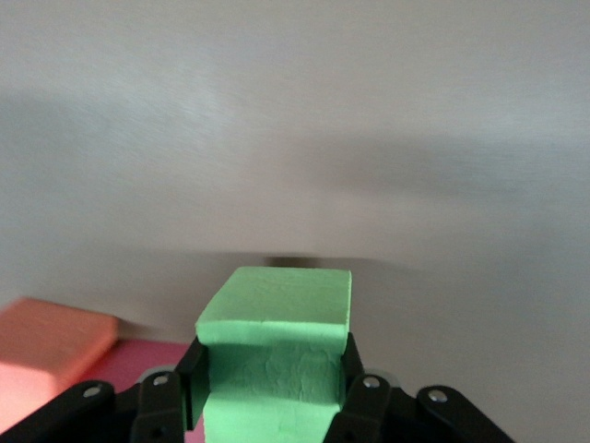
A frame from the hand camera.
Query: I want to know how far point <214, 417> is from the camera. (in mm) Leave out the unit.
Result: 143
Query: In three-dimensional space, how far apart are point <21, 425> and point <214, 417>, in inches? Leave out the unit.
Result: 2.7
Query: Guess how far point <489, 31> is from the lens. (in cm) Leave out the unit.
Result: 18.5
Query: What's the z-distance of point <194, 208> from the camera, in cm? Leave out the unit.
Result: 21.3
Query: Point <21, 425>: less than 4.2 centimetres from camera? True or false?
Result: False.
